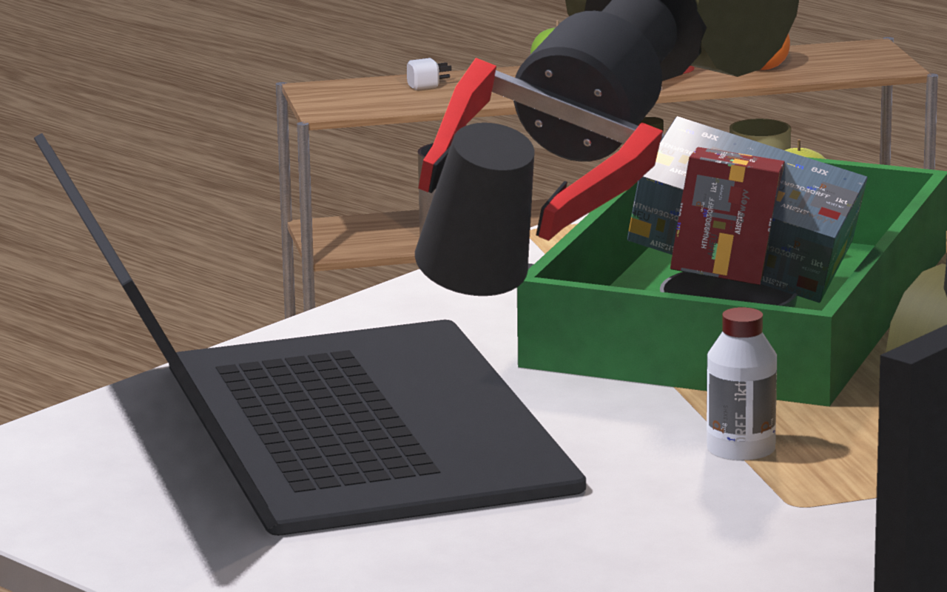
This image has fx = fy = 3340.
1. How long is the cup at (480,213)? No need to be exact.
Looks like 0.1 metres.
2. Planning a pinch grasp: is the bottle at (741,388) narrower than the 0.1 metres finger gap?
yes
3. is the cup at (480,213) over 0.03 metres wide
yes
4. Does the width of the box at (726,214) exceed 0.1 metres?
no
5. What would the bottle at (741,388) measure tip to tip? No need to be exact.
0.1 metres or so.
